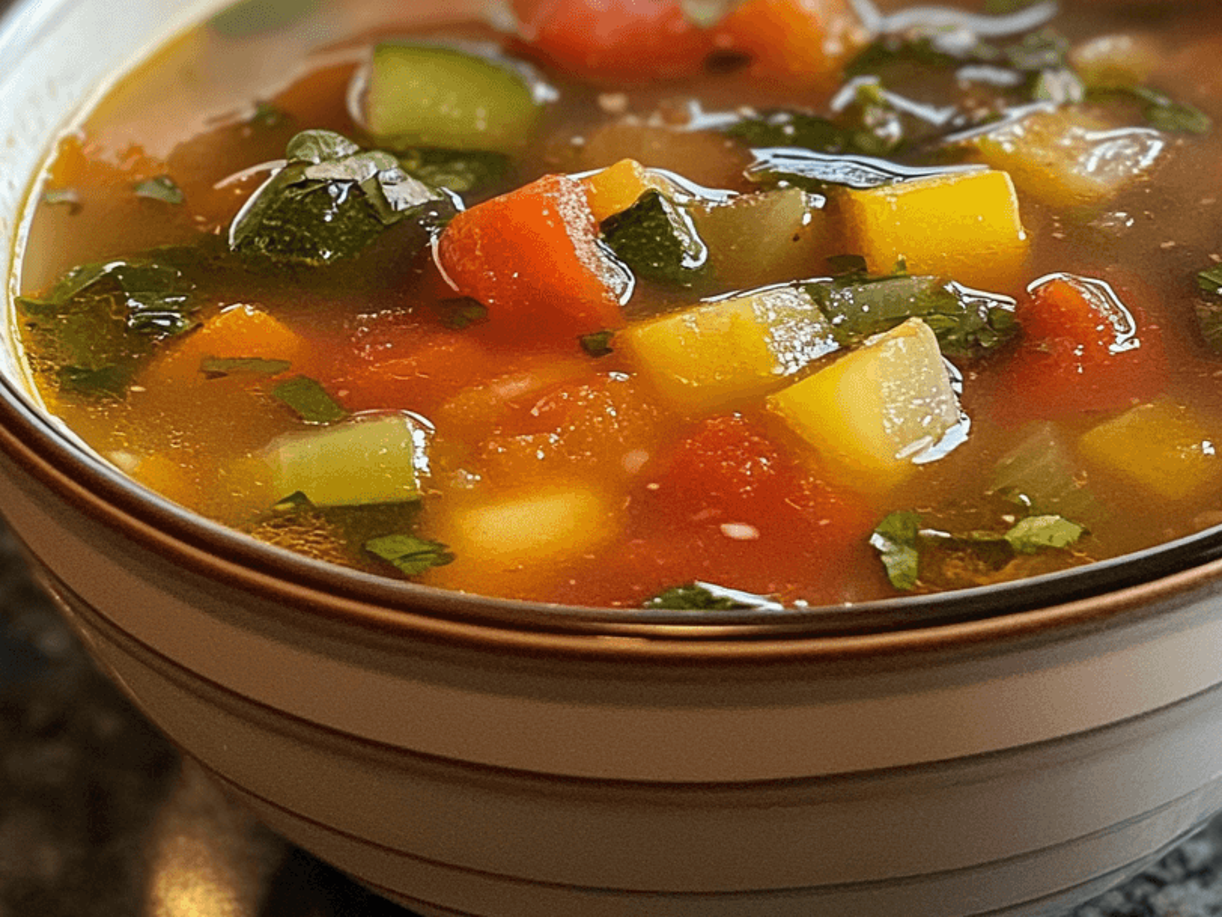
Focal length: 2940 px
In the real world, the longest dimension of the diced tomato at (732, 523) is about 2.7 cm.
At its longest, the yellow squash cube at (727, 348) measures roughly 2.0 cm.
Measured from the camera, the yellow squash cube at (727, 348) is 27.2 cm away.
